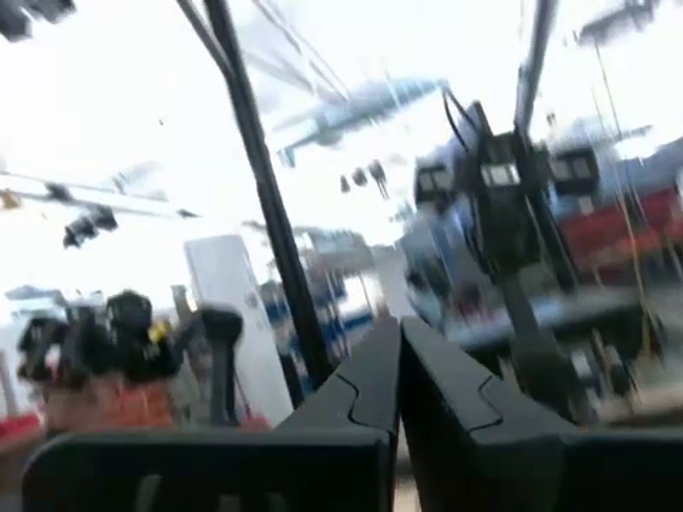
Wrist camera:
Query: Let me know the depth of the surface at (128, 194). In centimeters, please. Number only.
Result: 396.1
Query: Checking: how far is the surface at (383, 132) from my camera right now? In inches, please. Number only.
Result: 151.1
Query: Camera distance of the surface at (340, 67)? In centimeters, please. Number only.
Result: 367.9
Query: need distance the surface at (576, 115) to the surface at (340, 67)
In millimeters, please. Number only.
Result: 1855
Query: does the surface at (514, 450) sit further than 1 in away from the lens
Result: yep
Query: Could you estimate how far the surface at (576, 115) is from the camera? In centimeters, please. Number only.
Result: 340.4
